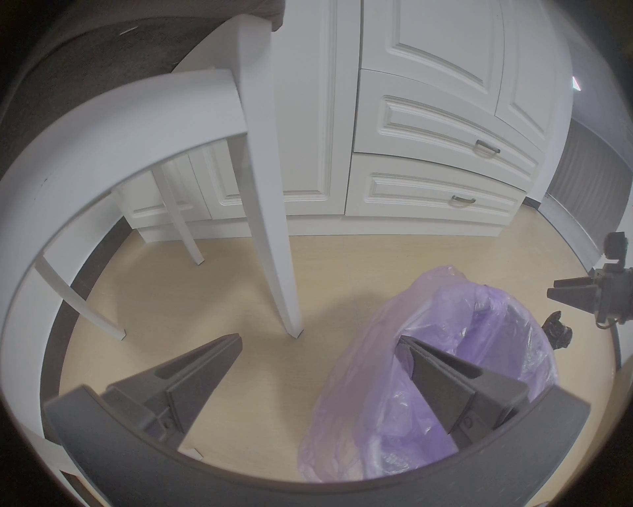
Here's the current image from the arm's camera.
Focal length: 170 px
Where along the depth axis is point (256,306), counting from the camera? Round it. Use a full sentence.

Relative to the camera, point (256,306) sits at a depth of 38 cm.

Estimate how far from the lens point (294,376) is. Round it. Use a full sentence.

The distance between the camera and point (294,376) comes out to 28 cm.

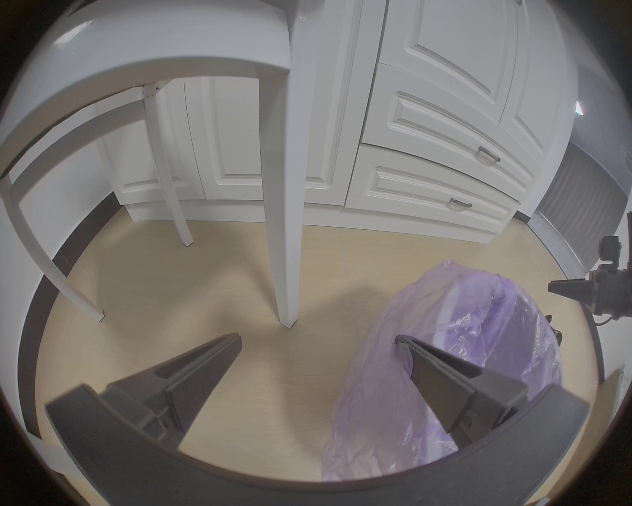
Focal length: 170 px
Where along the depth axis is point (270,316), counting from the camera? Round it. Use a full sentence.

Relative to the camera, point (270,316) sits at a depth of 32 cm.

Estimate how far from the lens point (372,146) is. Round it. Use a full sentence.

The distance between the camera and point (372,146) comes out to 35 cm.

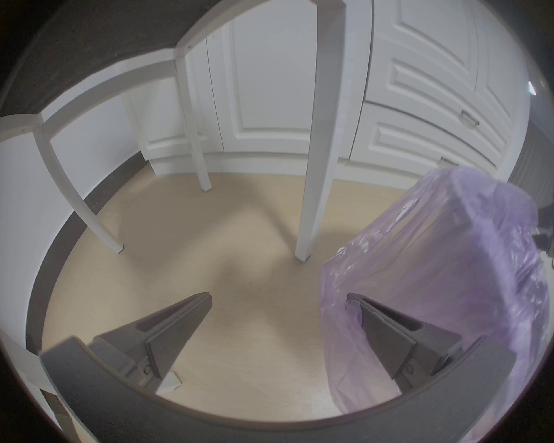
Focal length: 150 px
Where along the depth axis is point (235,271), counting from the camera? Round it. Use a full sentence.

Relative to the camera, point (235,271) sits at a depth of 27 cm.

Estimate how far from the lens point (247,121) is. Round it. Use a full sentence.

The distance between the camera and point (247,121) comes out to 38 cm.

